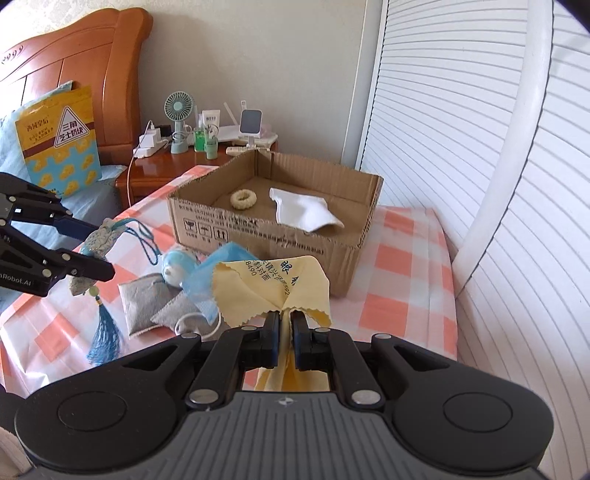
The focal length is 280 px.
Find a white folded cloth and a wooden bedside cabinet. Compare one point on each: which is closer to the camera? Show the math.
White folded cloth: at (304, 212), depth ≈ 41.9 cm
Wooden bedside cabinet: at (162, 174), depth ≈ 70.4 cm
Compare the depths: 41.9 < 70.4
Answer: white folded cloth
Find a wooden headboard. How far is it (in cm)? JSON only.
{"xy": [92, 67], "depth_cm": 62.7}
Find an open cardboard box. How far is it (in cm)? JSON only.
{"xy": [258, 231], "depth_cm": 30.7}
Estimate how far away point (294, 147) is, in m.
1.06
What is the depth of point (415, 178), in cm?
61.2
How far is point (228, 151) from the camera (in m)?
0.79
